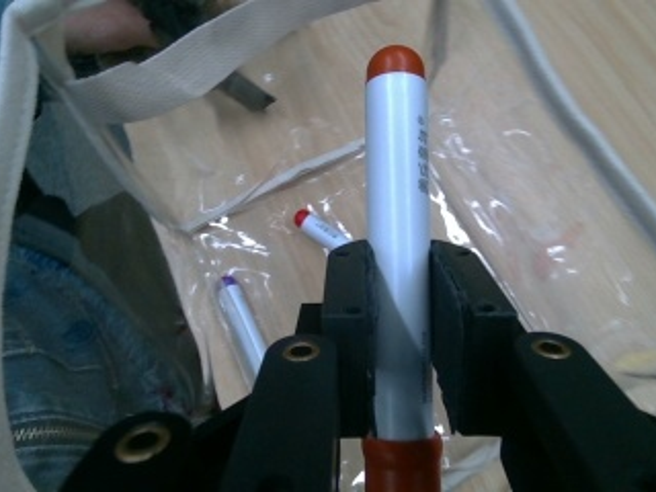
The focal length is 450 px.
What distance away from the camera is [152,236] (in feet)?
1.134

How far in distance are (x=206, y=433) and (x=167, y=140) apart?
34.3cm

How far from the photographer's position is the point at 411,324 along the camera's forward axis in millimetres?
98

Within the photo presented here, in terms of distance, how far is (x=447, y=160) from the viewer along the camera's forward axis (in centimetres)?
35.3

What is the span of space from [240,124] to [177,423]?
1.113 ft

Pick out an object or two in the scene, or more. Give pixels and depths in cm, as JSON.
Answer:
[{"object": "red-orange cap", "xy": [396, 62], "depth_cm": 11.5}]

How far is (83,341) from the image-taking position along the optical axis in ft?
1.032

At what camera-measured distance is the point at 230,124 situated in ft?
1.225

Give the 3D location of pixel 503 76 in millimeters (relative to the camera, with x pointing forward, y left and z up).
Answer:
(377, -153, 148)

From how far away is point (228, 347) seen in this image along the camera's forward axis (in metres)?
0.312

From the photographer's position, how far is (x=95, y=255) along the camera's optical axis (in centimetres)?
38.1

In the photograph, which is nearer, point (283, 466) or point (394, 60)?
point (283, 466)

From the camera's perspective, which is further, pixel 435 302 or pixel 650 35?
pixel 650 35

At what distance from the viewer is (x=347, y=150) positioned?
35.4 centimetres

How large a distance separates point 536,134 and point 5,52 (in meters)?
0.349

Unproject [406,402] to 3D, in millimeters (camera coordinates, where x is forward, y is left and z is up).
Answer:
(94, -17, -34)

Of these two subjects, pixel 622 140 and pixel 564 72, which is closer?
pixel 622 140

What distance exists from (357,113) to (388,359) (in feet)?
1.007
